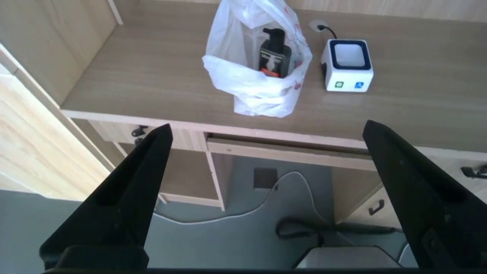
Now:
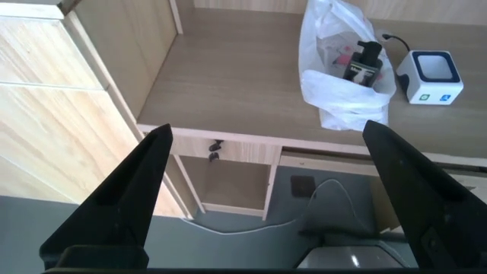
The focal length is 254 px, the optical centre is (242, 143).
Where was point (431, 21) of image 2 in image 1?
[368, 13]
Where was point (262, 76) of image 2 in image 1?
[191, 65]
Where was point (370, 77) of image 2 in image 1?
[280, 63]
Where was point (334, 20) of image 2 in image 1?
[259, 10]
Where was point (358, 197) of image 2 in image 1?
[319, 189]
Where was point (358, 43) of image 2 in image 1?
[264, 30]
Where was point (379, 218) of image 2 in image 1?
[337, 209]
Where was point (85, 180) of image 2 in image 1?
[33, 168]
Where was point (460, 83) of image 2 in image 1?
[371, 70]
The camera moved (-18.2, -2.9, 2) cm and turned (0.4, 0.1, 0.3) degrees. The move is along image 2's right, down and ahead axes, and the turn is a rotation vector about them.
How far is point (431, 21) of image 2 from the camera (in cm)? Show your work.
Match in image 1: (368, 13)
Lens distortion: small
Corrected for the turn = (368, 13) rotated by (-0.4, -0.1, -0.3) degrees = (366, 15)
Parallax in x = 366 - 431 = -65 px
Pixels from centre = 366 - 242 = 124 px
Depth = (focal length * move right - pixels from centre * move ahead) / parallax = (254 * (-18.2) - 124 * 2) / (-65) = (-4622.8 - 248) / (-65) = -4870.8 / (-65) = 74.9 cm
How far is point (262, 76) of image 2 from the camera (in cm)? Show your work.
Match in image 1: (191, 65)
Lens distortion: small
Corrected for the turn = (191, 65) rotated by (-0.4, -0.1, -0.3) degrees = (190, 67)
Parallax in x = 190 - 262 = -72 px
Pixels from centre = 190 - 242 = -52 px
Depth = (focal length * move right - pixels from centre * move ahead) / parallax = (254 * (-18.2) - (-52) * 2) / (-72) = (-4622.8 - (-104)) / (-72) = -4518.8 / (-72) = 62.8 cm
